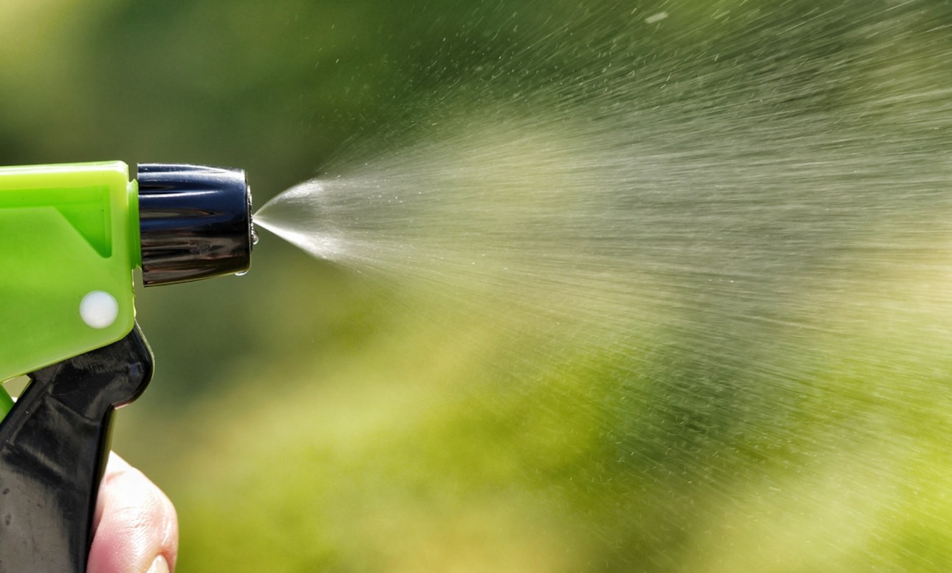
[request] Between the spot at pixel column 30, row 442 and the black spray nozzle at column 193, row 223, what's the distance? In m, please.
[reply] My estimate is 0.051 m.
[request] Between the spot at pixel column 48, row 175 and the spot at pixel column 34, row 268, what's the distance? In m, please.
[reply] My estimate is 0.017 m.
[request] Work out how far the black spray nozzle is from the camera's viewpoint. In m, please.
[reply] Somewhere near 0.232 m.
[request] Would you say the spot at pixel column 30, row 442 sits under 0.5 m away from the camera?
[reply] yes
